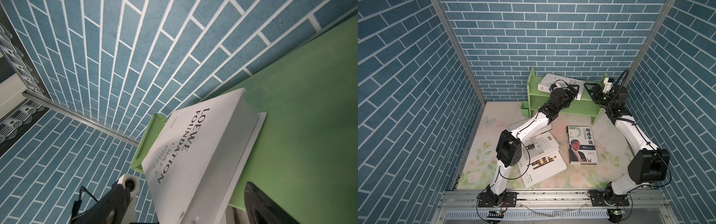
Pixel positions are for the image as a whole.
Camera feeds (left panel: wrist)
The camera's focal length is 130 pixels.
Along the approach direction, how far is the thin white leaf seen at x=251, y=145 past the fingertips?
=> About 6.7 cm, forward only.
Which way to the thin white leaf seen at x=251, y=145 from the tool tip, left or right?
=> I'd say right.
